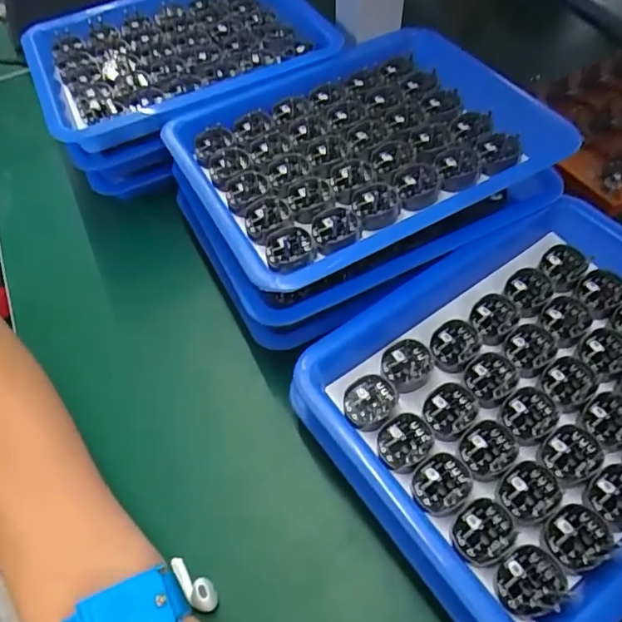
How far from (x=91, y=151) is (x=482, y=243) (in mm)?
266

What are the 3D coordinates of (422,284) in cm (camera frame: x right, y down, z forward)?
(6.4, -1.5, 30.3)

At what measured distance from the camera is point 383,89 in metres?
0.369

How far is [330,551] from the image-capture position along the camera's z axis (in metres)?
0.276

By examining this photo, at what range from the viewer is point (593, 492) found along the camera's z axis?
0.244m

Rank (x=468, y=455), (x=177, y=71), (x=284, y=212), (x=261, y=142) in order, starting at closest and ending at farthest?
1. (x=468, y=455)
2. (x=284, y=212)
3. (x=261, y=142)
4. (x=177, y=71)

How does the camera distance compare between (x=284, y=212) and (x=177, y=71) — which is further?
(x=177, y=71)

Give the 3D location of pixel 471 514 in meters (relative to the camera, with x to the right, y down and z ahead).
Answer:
(0.074, 0.093, 0.242)

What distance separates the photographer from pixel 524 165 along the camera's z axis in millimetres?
301

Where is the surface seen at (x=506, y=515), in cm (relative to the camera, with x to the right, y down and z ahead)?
(9.0, 9.4, 24.3)

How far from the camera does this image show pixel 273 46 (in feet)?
1.287

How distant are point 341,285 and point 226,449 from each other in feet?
0.419

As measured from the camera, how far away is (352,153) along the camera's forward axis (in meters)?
0.334

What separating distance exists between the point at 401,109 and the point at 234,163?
11.8 centimetres

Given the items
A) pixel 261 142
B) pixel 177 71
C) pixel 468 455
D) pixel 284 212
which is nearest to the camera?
pixel 468 455

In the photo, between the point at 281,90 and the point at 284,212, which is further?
the point at 281,90

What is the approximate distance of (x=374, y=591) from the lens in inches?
10.56

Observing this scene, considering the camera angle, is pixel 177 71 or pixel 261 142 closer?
pixel 261 142

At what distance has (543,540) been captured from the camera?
233 mm

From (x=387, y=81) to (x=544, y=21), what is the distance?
1.303 meters

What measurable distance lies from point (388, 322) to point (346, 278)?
1.37 inches

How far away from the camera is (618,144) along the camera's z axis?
42.7cm

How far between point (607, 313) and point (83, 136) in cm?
33.8
